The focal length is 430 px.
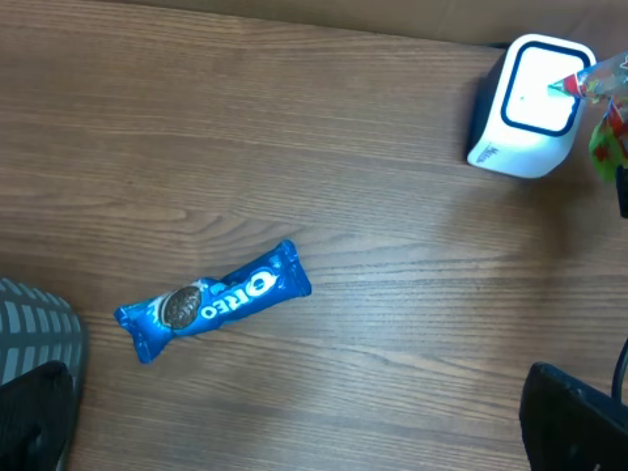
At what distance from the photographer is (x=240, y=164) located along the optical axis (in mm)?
480

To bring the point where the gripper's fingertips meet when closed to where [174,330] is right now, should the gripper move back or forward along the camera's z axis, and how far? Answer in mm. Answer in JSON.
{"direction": "forward", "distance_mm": 312}

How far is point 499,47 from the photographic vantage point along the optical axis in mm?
527

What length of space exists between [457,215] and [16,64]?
1.800ft

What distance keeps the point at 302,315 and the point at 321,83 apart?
27.2 centimetres

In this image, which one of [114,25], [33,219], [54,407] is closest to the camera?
[54,407]

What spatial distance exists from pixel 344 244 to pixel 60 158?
33.7 centimetres

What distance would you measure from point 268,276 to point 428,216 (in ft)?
0.629

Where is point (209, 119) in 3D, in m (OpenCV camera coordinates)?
(-0.122, -0.135, 0.488)

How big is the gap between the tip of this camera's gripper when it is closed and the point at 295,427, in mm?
372

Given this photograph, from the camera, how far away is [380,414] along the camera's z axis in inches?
17.25

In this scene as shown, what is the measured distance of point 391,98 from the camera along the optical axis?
1.662 ft

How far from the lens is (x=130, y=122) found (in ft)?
1.582

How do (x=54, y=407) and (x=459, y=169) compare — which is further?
(x=459, y=169)

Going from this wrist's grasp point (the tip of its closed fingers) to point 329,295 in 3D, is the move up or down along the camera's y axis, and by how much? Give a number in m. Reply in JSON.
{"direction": "down", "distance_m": 0.030}

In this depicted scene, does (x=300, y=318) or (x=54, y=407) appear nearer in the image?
(x=54, y=407)

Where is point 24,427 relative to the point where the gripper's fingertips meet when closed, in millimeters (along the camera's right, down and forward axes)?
(-47, 1, -21)

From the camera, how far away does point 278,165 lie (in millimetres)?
482

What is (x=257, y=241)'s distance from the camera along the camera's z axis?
1.522 feet

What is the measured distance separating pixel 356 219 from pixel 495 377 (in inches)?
8.68

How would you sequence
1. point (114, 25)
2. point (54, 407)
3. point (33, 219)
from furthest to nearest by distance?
point (114, 25) > point (33, 219) > point (54, 407)

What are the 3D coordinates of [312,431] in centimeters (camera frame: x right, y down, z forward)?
(-0.3, 19.9, 43.1)

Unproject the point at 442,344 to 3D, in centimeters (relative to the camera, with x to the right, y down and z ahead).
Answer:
(13.5, 11.5, 45.5)

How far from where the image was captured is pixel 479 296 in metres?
0.467

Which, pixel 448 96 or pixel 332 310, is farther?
pixel 448 96

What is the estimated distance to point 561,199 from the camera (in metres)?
0.493

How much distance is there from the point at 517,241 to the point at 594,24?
9.88 inches
